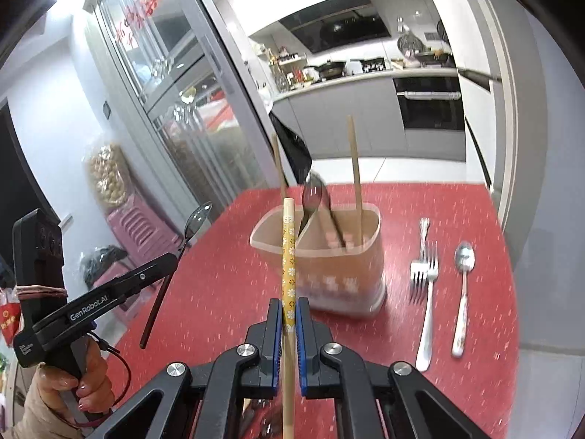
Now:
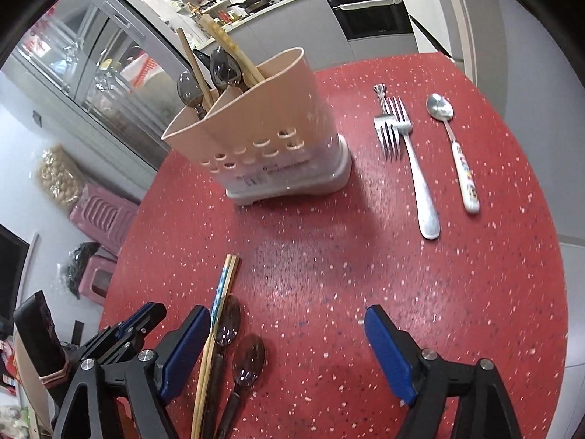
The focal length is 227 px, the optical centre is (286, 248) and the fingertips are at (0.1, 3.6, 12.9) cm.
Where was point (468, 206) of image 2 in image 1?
[454, 352]
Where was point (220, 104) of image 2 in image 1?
[308, 239]
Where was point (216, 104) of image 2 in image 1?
[303, 235]
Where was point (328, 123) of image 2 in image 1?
[379, 269]
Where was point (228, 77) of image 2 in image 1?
[314, 200]
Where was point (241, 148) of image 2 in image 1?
[313, 275]
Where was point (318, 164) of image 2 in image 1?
[362, 300]
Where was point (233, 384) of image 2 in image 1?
[258, 433]
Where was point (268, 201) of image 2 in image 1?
[316, 311]
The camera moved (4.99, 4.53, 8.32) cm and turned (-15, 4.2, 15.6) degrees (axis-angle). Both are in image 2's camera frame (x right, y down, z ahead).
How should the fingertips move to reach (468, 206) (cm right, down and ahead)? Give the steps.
Same point in image 1: (454, 352)
Lens distortion: too large to triangulate
Depth by eye ~ 13.9 cm
Right of the camera ~ 14.9 cm
Down from the camera ~ -3.5 cm
Offset = (right, down, depth) - fingertips = (14.9, -3.5, 13.9) - (0.1, 3.6, 12.9) = (14.8, -7.1, 1.0) cm
Between the fingers? no
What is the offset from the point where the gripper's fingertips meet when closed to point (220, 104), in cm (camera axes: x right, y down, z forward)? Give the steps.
Same point in image 1: (308, 239)
Lens distortion: too large to triangulate
Depth by eye ~ 17.1 cm
Right of the camera ~ -6.0 cm
Down from the camera ~ -13.2 cm
Offset = (right, down, depth) - fingertips = (-6.0, -13.2, 17.1) - (0.1, 3.6, 12.9) = (-6.1, -16.8, 4.2) cm
Between the fingers? no
